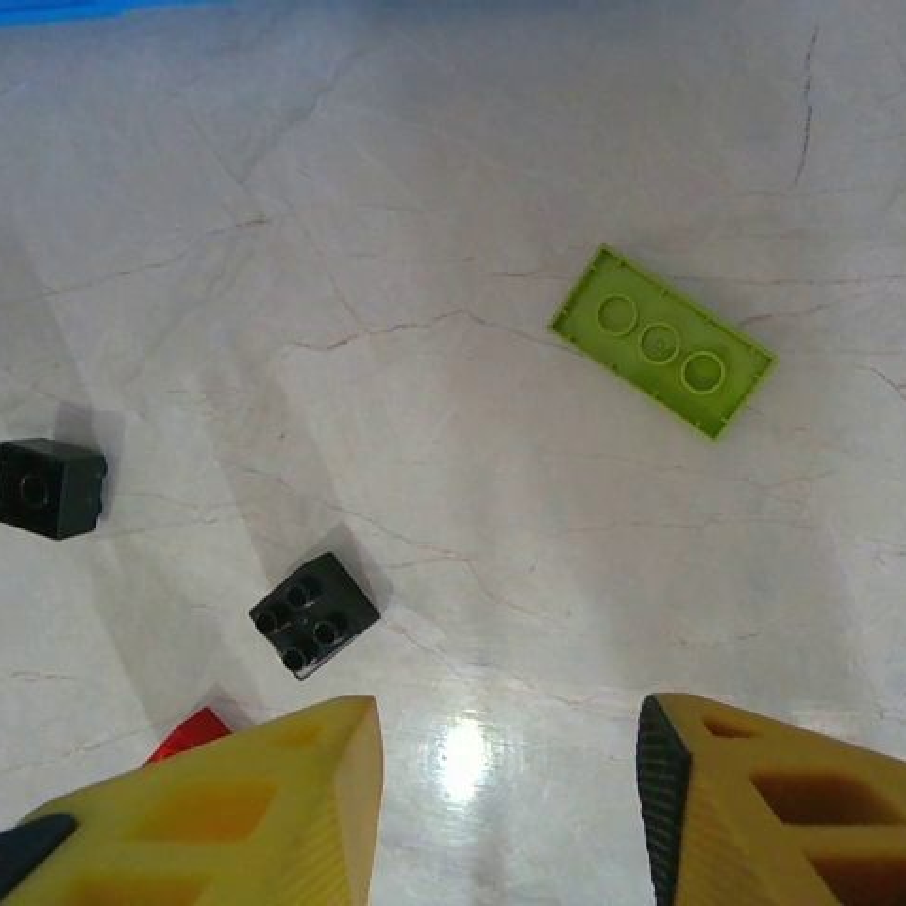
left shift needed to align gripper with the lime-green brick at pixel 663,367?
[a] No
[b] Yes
[a] No
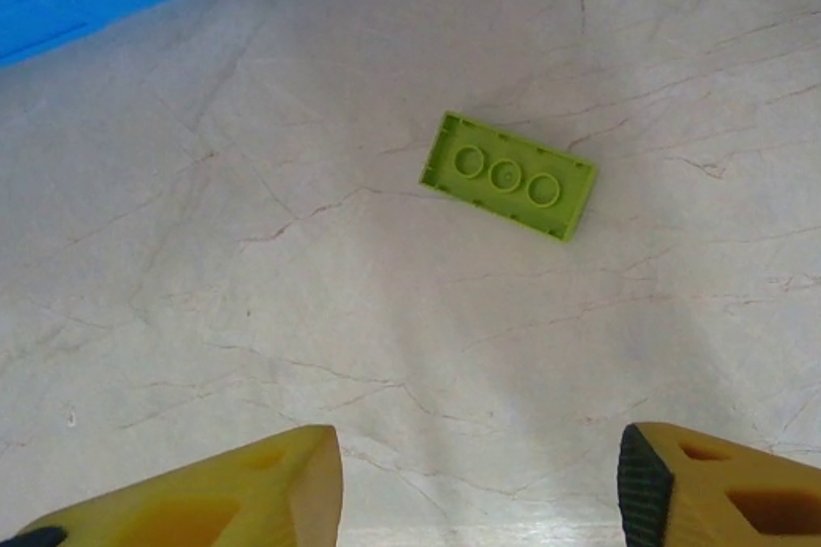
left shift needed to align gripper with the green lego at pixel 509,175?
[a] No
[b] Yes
[a] No
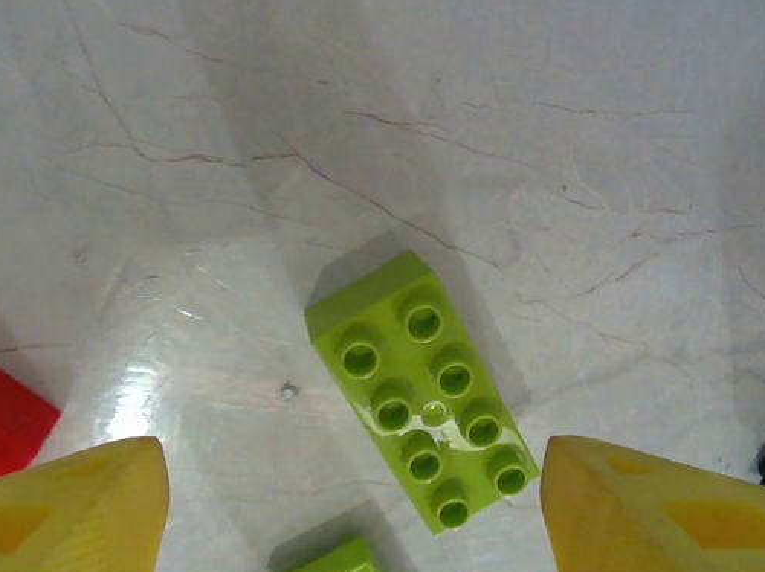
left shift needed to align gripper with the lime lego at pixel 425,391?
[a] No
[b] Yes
[a] No
